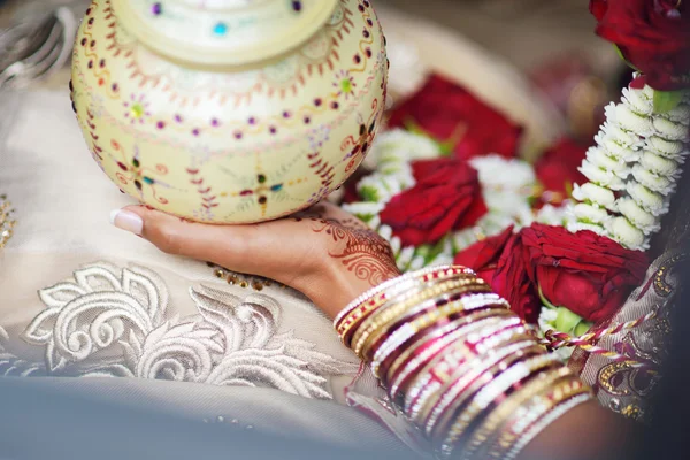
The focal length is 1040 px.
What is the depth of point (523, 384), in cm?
45.6
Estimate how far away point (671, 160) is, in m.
0.509
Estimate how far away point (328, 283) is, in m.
0.515
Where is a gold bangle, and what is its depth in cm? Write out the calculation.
Location: (392, 292)
Edge pixels: (336, 326), (466, 270)
Apparent span = √((466 − 336)² + (326 − 270)²) = 142 px
True span ≈ 6.5 cm
Distance from the camera = focal length × true span / apparent span = 1040 × 6.5 / 142 = 47.6 cm
